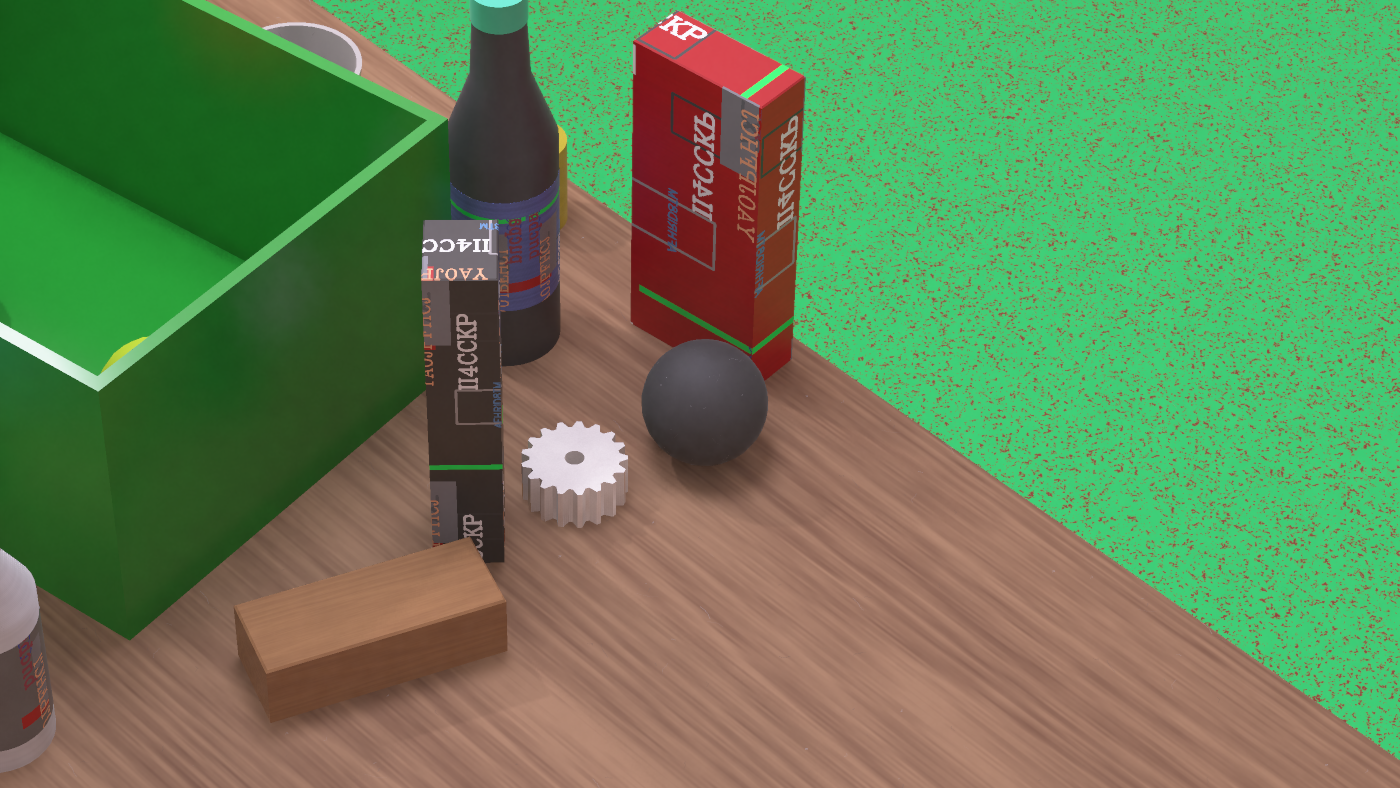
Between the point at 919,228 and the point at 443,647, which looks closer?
the point at 443,647

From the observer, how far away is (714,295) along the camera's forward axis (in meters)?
1.929

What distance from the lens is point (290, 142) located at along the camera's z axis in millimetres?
1933

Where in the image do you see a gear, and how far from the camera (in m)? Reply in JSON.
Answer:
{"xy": [574, 474], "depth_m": 1.870}

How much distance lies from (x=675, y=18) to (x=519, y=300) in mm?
178

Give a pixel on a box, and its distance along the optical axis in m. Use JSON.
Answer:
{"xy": [464, 383], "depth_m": 1.769}

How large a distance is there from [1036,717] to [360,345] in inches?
15.74

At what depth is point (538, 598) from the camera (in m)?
1.837

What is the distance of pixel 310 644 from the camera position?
175.9 centimetres

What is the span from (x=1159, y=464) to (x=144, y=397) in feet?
4.864

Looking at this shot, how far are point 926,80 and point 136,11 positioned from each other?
158.0cm

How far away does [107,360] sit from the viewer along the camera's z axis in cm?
195.8

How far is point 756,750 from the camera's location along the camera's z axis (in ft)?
5.789

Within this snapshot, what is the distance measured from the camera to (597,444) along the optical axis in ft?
6.191

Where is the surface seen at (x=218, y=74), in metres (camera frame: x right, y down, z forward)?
(-0.259, -0.172, 1.938)

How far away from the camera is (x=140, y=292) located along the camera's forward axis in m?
2.000

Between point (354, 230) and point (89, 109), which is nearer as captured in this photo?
point (354, 230)

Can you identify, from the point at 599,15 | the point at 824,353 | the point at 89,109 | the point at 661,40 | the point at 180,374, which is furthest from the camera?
the point at 599,15

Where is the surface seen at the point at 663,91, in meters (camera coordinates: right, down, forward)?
(-0.019, -0.156, 1.866)
